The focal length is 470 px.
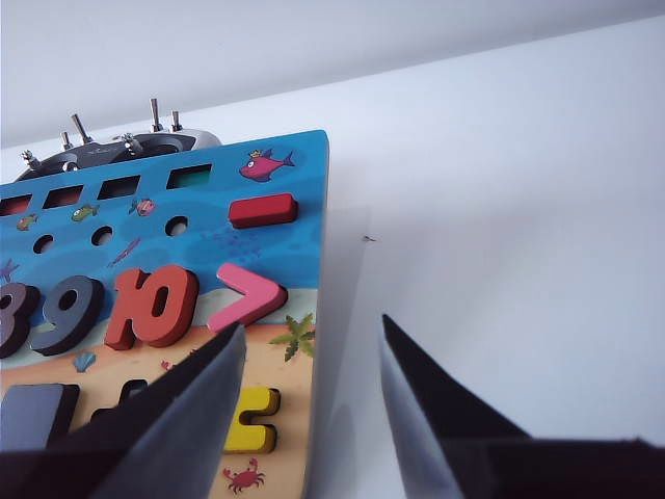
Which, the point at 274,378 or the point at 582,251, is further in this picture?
the point at 582,251

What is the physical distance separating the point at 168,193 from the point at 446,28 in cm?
38.2

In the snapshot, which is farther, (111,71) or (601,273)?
(111,71)

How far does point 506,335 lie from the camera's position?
8.29 inches

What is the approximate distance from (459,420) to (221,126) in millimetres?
493

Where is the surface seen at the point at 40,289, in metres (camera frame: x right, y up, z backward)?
(-0.156, -0.022, -0.248)

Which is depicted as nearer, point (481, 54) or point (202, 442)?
point (202, 442)

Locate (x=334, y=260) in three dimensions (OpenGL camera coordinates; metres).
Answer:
(-0.003, -0.007, -0.278)

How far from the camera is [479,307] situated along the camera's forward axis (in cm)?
22.6

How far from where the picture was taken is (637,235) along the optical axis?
0.787 ft

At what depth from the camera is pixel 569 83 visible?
0.384m

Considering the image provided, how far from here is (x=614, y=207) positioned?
259 mm

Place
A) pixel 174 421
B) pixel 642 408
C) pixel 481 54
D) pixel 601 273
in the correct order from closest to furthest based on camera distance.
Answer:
1. pixel 174 421
2. pixel 642 408
3. pixel 601 273
4. pixel 481 54

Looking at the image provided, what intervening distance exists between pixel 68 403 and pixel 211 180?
0.413 ft

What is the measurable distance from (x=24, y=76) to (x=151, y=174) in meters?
0.461

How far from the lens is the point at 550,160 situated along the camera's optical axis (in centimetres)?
30.7

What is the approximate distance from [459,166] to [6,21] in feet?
1.834

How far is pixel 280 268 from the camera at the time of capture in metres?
0.216

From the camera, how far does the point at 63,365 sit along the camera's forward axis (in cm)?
21.8

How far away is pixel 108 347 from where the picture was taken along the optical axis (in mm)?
217

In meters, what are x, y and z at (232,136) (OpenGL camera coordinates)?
(-0.109, 0.114, -0.486)

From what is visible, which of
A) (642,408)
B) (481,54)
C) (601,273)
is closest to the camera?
(642,408)

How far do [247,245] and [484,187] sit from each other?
0.520 ft
